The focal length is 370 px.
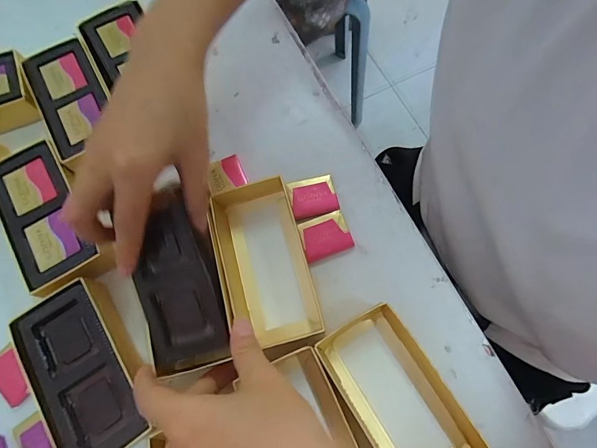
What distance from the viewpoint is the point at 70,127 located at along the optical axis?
0.297 metres

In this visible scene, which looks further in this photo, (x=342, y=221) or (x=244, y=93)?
(x=244, y=93)

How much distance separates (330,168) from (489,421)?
217mm

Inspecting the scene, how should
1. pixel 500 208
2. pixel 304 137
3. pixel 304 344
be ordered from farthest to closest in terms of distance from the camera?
pixel 304 137 → pixel 500 208 → pixel 304 344

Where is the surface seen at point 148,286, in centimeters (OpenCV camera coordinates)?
(-9.9, 4.1, 24.2)

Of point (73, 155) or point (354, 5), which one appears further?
point (354, 5)

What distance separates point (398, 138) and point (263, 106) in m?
0.921

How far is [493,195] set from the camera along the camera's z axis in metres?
0.268

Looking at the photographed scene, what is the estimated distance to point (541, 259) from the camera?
0.249 metres

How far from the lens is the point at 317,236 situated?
0.943ft

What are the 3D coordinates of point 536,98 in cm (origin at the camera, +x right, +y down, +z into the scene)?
(13.4, -7.0, 20.6)

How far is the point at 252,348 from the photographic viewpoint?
22.4cm

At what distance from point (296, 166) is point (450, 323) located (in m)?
0.171

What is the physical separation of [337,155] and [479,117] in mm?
113

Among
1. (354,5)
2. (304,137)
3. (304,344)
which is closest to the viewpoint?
(304,344)

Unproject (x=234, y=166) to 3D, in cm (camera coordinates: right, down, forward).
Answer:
(-5.4, -4.9, 31.0)

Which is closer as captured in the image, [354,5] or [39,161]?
[39,161]

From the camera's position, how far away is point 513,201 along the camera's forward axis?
25.1cm

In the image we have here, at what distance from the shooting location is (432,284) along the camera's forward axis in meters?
0.278

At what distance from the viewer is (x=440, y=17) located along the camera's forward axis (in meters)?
1.230

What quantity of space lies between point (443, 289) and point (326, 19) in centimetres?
63.8

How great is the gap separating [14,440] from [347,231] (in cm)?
27.5

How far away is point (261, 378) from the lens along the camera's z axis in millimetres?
197
